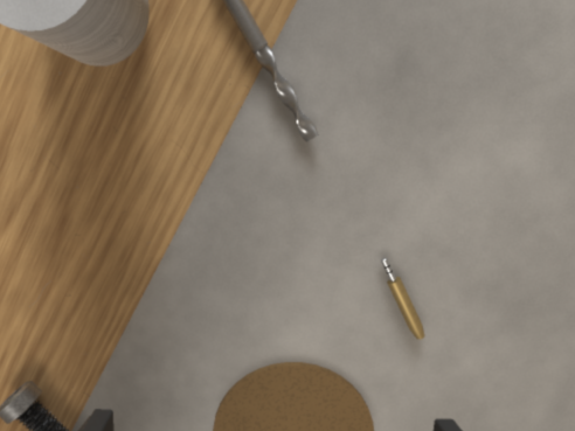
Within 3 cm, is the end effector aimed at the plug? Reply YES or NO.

NO.

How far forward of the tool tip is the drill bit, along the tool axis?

Close to 10.5 cm.

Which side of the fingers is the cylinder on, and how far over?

Should be 7.3 cm left.

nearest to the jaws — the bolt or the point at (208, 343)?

the point at (208, 343)

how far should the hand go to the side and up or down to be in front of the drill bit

I'd say 0.2 cm left and 13.6 cm up.

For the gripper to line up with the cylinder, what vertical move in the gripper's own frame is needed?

Estimate: 13.6 cm up.

